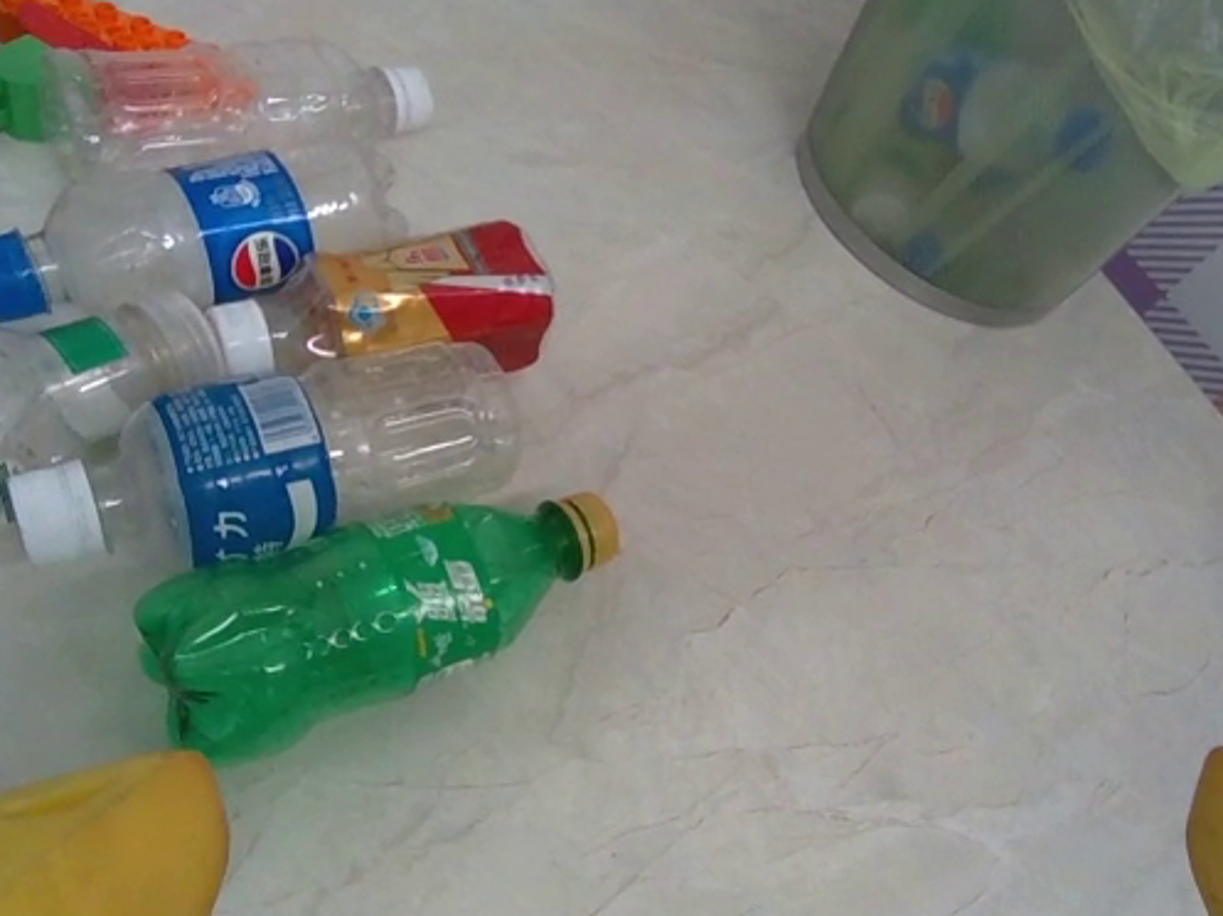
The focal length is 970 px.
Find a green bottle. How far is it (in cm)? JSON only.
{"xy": [321, 631], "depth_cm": 28.9}
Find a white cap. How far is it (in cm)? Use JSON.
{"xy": [52, 498], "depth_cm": 29.0}
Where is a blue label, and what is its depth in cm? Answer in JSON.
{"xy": [244, 441], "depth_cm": 30.6}
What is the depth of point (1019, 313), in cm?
61.5
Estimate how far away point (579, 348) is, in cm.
47.2
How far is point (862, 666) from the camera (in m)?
0.428
